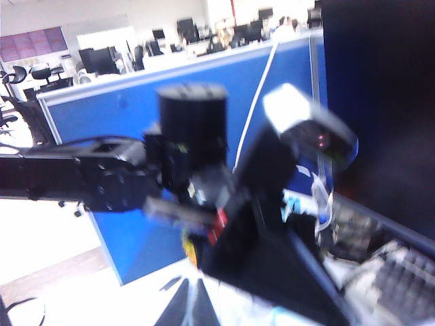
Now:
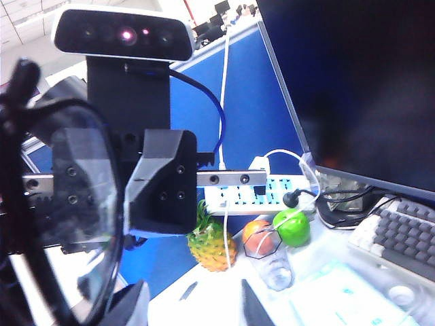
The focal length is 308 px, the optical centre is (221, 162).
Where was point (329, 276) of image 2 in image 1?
hidden
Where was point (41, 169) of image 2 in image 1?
[58, 125]
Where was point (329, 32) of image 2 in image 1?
[391, 62]
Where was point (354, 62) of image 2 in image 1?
[409, 99]
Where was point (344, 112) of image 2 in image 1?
[382, 147]
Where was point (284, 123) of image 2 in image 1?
hidden
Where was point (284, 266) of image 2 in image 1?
hidden
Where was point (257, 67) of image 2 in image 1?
[297, 79]
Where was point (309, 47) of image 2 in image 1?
[365, 72]
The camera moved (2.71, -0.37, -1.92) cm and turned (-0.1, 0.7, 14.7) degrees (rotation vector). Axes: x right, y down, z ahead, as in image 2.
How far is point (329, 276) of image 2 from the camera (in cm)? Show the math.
Same point in image 1: hidden, so can't triangulate
Depth by eye ≈ 55.0 cm
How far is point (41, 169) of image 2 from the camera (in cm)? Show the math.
Same point in image 1: (58, 125)
Lens distortion: small
Corrected for the turn = (58, 125) rotated by (0.1, -0.7, -14.7) degrees = (49, 168)
Disparity in x = 49 - 41 = 8 px, too small to triangulate
Depth by eye ≈ 59.0 cm
